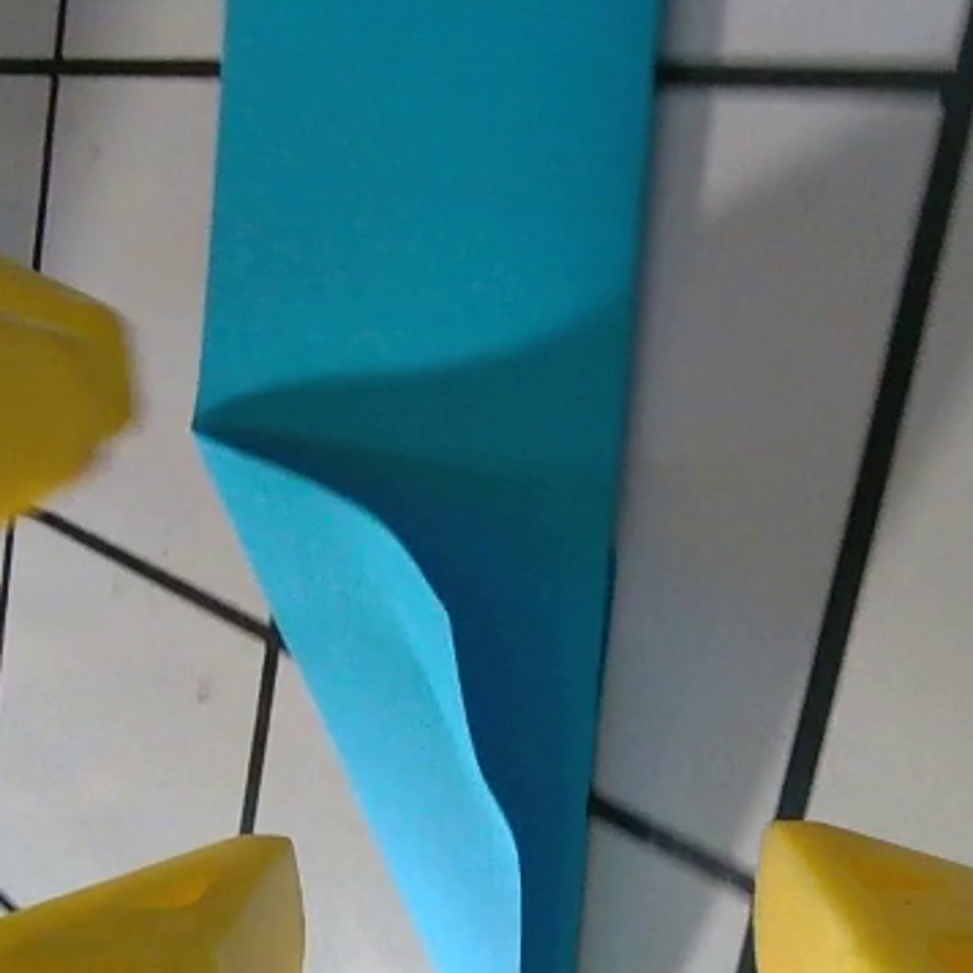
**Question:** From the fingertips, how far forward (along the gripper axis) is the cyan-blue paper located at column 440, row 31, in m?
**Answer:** The approach-axis offset between the TCP and the cyan-blue paper located at column 440, row 31 is 0.114 m.

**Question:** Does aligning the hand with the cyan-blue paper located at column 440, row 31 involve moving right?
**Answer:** no

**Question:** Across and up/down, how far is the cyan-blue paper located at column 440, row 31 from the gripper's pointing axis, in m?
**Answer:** The in-plane displacement from the gripper axis to the cyan-blue paper located at column 440, row 31 amounts to 0.012 m to the left and 0.062 m up.

